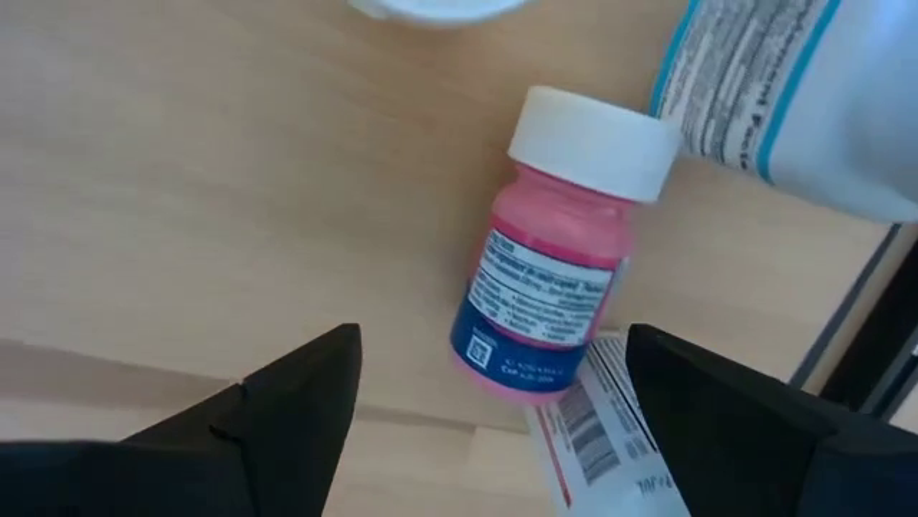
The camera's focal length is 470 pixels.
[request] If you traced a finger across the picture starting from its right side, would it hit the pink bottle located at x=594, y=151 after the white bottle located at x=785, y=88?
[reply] yes
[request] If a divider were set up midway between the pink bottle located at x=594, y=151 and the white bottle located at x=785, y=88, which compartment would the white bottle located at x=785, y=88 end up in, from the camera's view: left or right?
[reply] right
